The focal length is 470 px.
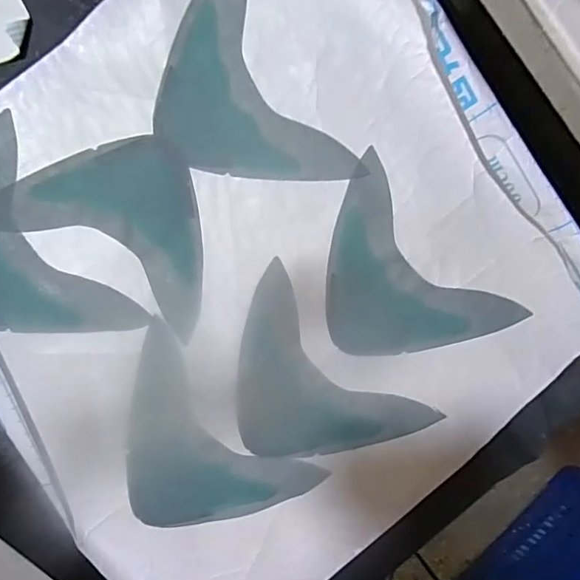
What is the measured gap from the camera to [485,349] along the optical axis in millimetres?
401

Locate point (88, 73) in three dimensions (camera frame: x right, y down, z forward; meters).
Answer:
(-0.145, -0.151, 0.343)

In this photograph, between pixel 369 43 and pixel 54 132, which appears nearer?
pixel 54 132

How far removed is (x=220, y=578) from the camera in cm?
33.2

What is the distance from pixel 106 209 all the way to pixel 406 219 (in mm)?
223

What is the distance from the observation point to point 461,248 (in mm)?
391

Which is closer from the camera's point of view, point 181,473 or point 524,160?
point 181,473

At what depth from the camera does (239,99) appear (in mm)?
368

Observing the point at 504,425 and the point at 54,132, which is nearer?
the point at 54,132

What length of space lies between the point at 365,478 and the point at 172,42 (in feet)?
1.16

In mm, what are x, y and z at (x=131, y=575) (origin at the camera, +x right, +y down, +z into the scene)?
(-117, 211, 312)

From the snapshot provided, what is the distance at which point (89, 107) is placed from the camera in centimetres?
34.2

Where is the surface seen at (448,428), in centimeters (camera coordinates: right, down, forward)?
(12.3, 11.1, 38.0)

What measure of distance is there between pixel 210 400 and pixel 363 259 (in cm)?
15.9

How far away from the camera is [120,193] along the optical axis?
1.125 ft

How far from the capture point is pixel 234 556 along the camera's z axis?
0.34m

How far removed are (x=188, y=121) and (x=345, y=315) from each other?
18.6 cm

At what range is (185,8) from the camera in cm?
35.9

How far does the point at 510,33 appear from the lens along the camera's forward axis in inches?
12.44

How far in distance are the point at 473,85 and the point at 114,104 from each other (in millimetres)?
249

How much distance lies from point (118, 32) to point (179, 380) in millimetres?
250
